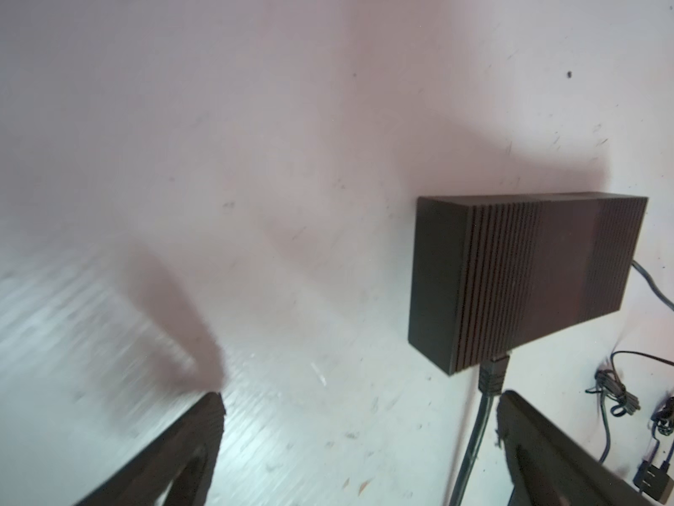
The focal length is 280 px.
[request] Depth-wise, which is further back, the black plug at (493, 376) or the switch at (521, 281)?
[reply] Of the pair the black plug at (493, 376) and the switch at (521, 281), the one farther out is the black plug.
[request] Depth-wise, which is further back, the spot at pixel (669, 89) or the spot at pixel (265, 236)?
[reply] Of the pair the spot at pixel (669, 89) and the spot at pixel (265, 236), the one farther out is the spot at pixel (669, 89).
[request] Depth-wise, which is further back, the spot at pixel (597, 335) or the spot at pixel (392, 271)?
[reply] Of the pair the spot at pixel (597, 335) and the spot at pixel (392, 271), the one farther out is the spot at pixel (597, 335).
